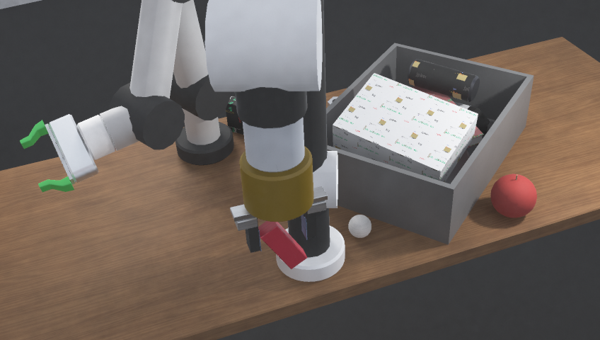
> How far does the ball located at 359,226 lie from the point of view of this shot?
Options: 1.25 m | 0.72 m | 0.41 m | 0.23 m
1.25 m
> Is the distance from the camera to the block located at 281,244 greater than the distance to pixel 474,195?
Options: Yes | No
No
> Can you estimate how far the box located at 405,128 is from pixel 338,282?
Options: 0.30 m | 0.16 m | 0.08 m | 0.04 m
0.30 m
> the depth at the box located at 405,128?
Options: 0.37 m | 0.56 m | 0.85 m | 1.30 m
1.30 m
> How far is the can located at 443,80 from where the picture was taken?
Options: 4.74 m | 2.62 m | 1.44 m
1.44 m
